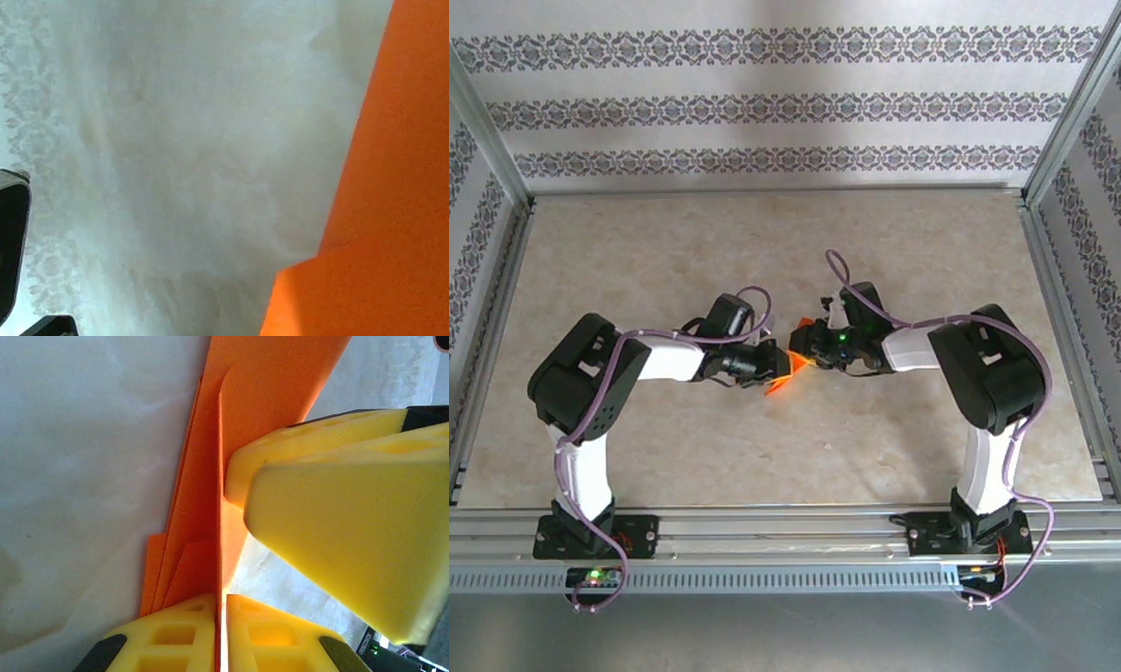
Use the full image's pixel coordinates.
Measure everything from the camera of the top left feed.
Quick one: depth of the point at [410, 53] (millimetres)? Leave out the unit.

67

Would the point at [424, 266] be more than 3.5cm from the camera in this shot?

yes

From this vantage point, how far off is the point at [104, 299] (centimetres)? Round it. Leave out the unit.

24

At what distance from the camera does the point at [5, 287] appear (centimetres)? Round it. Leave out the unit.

12

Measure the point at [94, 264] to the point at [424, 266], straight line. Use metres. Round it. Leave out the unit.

0.21

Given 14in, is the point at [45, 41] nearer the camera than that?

yes

